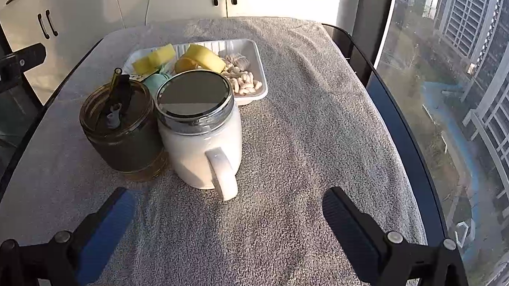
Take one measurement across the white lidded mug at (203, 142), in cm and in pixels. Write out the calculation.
Real size ≈ 13.2 cm
Edge pixels: (187, 70), (214, 188)
Size in the image = √((214 - 187)² + (188 - 70)²) = 121 px
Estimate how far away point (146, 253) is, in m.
0.21
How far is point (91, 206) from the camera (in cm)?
25.4
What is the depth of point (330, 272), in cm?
18.6
